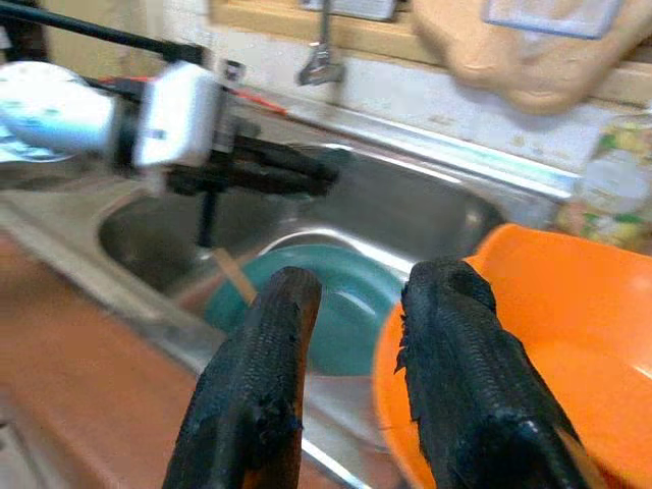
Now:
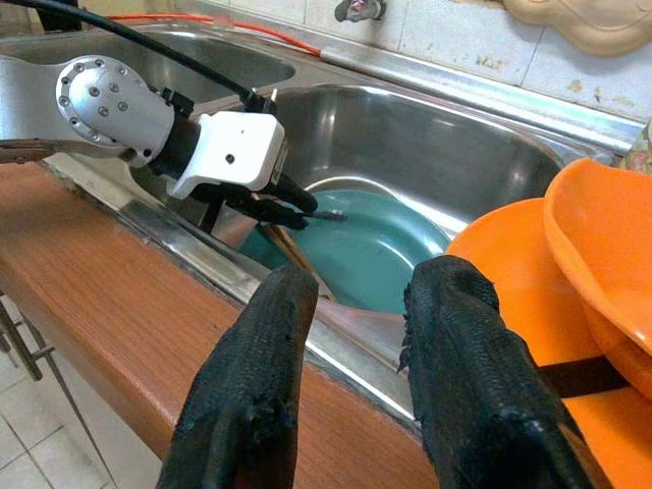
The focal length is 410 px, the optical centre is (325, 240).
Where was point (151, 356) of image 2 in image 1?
[106, 432]
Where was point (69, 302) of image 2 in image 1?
[27, 380]
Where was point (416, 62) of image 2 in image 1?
[375, 120]
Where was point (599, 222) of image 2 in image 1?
[528, 280]
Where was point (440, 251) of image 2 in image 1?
[401, 301]
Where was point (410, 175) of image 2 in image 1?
[373, 225]
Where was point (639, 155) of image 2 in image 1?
[575, 207]
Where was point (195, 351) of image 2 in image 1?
[153, 427]
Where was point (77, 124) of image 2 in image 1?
moved
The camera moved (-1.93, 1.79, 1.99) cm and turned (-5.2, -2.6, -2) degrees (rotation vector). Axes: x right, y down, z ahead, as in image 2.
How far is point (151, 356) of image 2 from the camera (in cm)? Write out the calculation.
Match in image 1: (106, 432)
Lens distortion: small
With the camera's turn undone = (106, 432) rotated by (5.2, 2.6, 2) degrees = (131, 378)
Shift in y = 378 − 356 = 22 px
Pixels from centre = 378 − 240 = 138 px
Depth = (focal length × move down − pixels from centre × move ahead) / shift = (410 × 1.79 − 138 × 1.99) / 22 = (733.9 − 274.62) / 22 = 459.28 / 22 = 20.9 cm
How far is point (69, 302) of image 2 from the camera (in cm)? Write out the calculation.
Match in image 1: (27, 380)
Lens distortion: small
With the camera's turn undone = (27, 380) rotated by (5.2, 2.6, 2) degrees = (58, 327)
Shift in y = 327 − 302 = 25 px
Pixels from centre = 327 − 240 = 87 px
Depth = (focal length × move down − pixels from centre × move ahead) / shift = (410 × 1.79 − 87 × 1.99) / 25 = (733.9 − 173.13) / 25 = 560.77 / 25 = 22.4 cm
